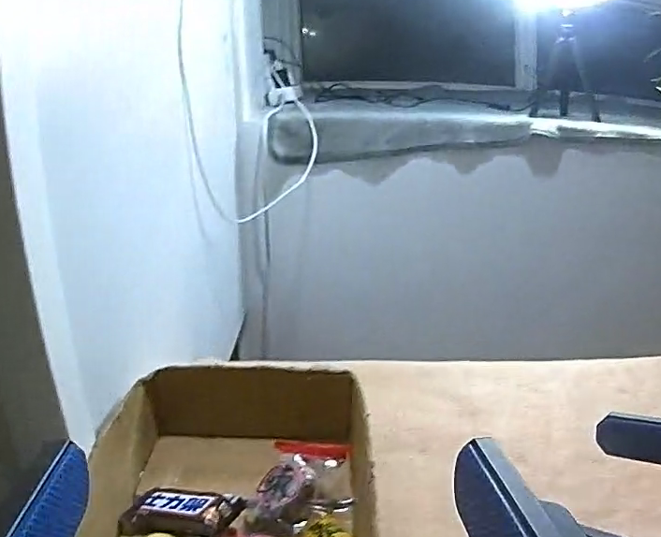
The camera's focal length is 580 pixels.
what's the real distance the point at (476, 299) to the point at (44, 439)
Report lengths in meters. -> Just about 0.80 m.
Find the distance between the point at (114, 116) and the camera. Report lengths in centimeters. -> The depth is 39 cm.
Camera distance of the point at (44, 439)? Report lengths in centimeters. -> The point at (44, 439) sits about 30 cm away.
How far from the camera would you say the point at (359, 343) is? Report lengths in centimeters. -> Estimated at 102 cm.
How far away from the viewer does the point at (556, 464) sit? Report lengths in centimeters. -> I'd say 41 cm.
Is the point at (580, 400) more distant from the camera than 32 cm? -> yes
